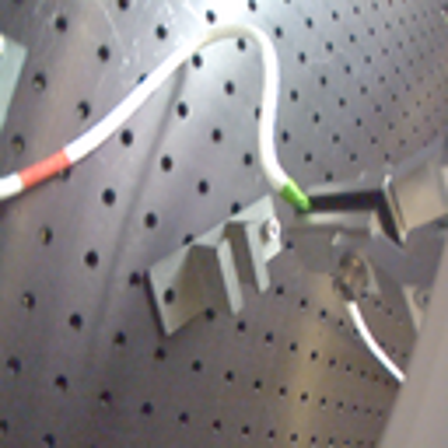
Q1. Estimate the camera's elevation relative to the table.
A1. The camera is at 17.9 centimeters.

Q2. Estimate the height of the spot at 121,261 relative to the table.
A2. Its height is 0.0 centimeters.

